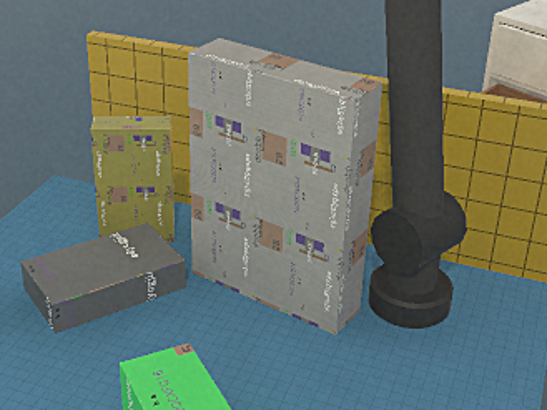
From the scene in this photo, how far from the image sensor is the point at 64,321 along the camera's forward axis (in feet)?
3.17

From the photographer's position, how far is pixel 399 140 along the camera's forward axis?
0.92 metres

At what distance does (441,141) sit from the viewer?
0.92 meters

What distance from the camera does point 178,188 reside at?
4.508 ft

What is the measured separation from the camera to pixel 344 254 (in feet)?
3.05

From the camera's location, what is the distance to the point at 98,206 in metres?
1.09

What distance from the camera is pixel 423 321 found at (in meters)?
0.99

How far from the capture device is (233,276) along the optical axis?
1033 mm

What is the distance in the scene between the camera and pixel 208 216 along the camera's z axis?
1.01 metres
